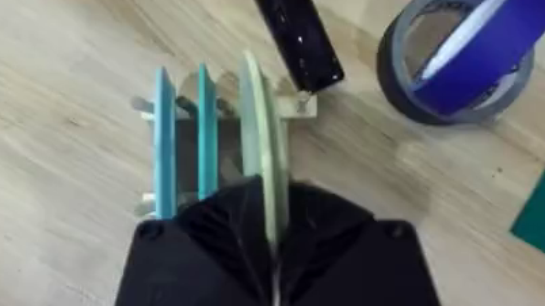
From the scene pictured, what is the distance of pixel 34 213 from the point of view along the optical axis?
14.48 inches

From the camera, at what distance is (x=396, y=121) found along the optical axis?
36.8cm

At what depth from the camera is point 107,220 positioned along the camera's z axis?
0.368m

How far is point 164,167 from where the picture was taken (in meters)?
0.258

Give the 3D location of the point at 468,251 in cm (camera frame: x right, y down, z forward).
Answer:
(14.5, 7.3, 36.7)

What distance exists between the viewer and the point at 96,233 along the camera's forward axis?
368 mm

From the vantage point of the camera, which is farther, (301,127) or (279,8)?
(301,127)

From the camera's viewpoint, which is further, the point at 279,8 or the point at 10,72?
the point at 10,72

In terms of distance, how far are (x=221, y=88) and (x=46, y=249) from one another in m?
0.177

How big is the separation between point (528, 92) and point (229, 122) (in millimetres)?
221

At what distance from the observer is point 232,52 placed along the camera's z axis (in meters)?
0.368

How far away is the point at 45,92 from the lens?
368 mm

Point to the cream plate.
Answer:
(263, 175)

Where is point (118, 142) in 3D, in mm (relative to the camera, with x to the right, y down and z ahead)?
(-114, -8, 368)

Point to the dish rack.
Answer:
(224, 121)

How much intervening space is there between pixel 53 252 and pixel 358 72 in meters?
0.263

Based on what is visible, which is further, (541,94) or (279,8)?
(541,94)

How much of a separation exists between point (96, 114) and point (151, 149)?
0.158 ft

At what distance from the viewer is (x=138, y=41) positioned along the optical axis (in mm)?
368
